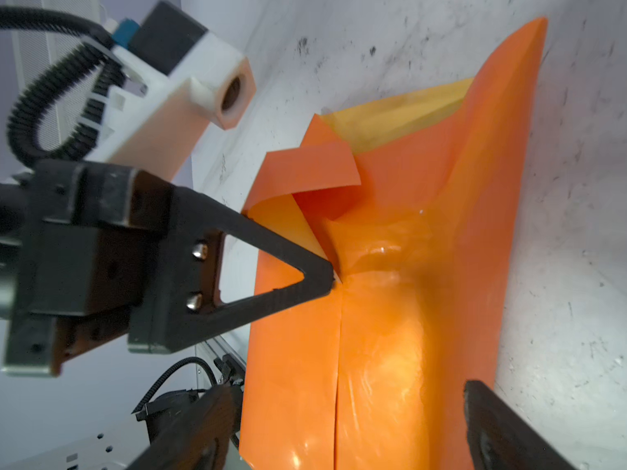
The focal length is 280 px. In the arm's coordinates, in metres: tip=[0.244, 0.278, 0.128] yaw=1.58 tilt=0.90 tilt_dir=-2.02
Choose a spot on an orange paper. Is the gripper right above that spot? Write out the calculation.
Orange paper: at (363, 361)
Where the gripper would land: (415, 356)
Offset right in the image ≈ -0.025 m
Offset up in the image ≈ -0.011 m
Image right, in the arm's axes = (cos(yaw), sin(yaw)) = (cos(1.58), sin(1.58)) = (-0.009, 1.000)
Image up, in the arm's axes = (-sin(yaw), cos(yaw)) = (-1.000, -0.009)
Move = offset right * image right + offset up * image up = -0.025 * (-0.009, 1.000) + (-0.011) * (-1.000, -0.009) = (0.011, -0.025) m
Goal = tip + move = (0.244, 0.278) + (0.011, -0.025) = (0.255, 0.253) m
Distance to move = sqrt(0.011^2 + (-0.025)^2) = 0.027 m
Lined up (within 0.02 m)? 0.027 >= 0.02, so no
